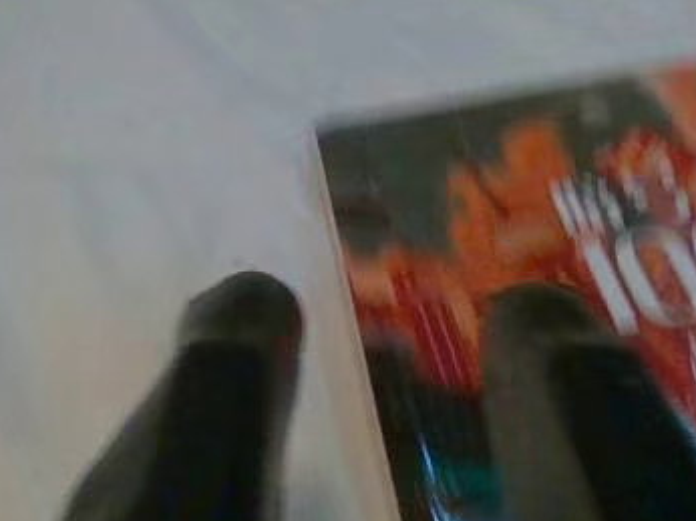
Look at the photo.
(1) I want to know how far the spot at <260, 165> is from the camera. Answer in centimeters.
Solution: Around 23.6 centimeters
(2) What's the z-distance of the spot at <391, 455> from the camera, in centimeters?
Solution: Around 17.1 centimeters
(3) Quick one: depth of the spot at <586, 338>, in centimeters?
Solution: Around 8.2 centimeters
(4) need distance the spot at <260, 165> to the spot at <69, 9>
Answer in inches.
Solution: Around 4.6 inches
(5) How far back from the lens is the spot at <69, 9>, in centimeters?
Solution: Around 29.5 centimeters
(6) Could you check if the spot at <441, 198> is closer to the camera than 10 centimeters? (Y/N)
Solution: N
